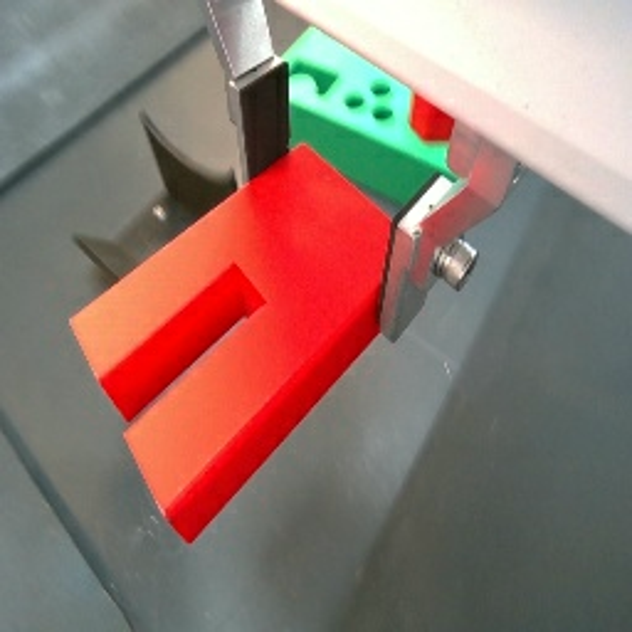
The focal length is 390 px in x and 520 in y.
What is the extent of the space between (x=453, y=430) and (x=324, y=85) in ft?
1.05

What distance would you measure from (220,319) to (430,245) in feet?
0.25

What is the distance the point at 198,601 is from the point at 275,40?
1.760 ft

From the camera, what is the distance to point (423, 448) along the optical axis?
28.2cm

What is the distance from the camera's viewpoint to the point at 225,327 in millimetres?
146

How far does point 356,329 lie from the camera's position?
131mm

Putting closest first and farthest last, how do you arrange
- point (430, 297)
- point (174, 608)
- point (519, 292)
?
point (174, 608) → point (519, 292) → point (430, 297)

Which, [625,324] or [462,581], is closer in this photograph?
[462,581]

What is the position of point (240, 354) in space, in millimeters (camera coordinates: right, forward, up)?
(-21, 121, -9)

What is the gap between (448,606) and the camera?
18.7 cm

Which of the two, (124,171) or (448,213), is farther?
(124,171)

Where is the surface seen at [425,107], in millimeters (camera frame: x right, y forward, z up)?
(105, 343, 140)

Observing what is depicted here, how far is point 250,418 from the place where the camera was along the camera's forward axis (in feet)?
0.37

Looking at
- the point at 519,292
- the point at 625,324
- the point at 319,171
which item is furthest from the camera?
the point at 519,292

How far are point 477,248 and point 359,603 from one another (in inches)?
10.18

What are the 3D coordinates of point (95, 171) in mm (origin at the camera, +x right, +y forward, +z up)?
(-252, 450, 128)

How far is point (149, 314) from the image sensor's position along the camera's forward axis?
5.04 inches

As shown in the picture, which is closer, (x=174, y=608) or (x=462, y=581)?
(x=462, y=581)

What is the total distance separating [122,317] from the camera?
128 mm

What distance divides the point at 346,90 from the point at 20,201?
37.7 cm

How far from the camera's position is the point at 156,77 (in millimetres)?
532

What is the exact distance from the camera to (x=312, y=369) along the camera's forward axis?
0.12 m

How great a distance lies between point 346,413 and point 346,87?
0.854 feet
